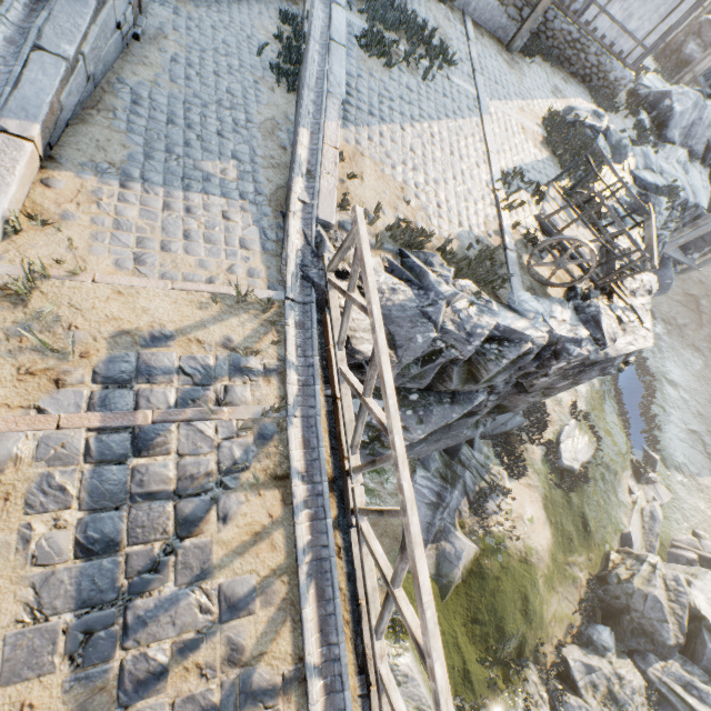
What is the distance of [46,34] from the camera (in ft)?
14.6

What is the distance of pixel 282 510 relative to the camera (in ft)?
12.3

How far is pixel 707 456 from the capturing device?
24875mm

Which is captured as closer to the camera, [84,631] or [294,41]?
[84,631]

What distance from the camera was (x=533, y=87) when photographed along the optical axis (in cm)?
1122

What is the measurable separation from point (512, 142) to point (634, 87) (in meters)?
13.4

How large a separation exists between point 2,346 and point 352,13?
9.59 metres

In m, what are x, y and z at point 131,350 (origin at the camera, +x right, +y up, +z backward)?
(-2.31, 0.05, -3.66)

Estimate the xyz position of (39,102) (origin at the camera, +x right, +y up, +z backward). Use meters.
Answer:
(-3.66, 2.92, -4.11)

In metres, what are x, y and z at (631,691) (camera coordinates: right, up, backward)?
(10.04, -12.22, -12.93)

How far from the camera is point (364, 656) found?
356cm

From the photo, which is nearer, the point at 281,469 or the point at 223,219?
the point at 281,469

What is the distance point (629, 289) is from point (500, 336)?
13.7 ft

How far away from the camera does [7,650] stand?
2.62 metres

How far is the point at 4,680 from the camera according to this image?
2568 mm

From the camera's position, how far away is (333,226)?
5398 millimetres

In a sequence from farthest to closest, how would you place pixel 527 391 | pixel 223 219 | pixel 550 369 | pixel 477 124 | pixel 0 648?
pixel 477 124 > pixel 527 391 > pixel 550 369 > pixel 223 219 > pixel 0 648

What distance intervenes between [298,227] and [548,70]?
13.1m

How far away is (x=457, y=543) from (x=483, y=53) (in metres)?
15.3

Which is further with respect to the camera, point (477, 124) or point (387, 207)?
point (477, 124)

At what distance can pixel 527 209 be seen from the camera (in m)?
8.36

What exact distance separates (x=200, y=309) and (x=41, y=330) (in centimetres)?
143

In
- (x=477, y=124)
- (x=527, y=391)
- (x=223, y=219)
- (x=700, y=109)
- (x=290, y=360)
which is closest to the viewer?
(x=290, y=360)
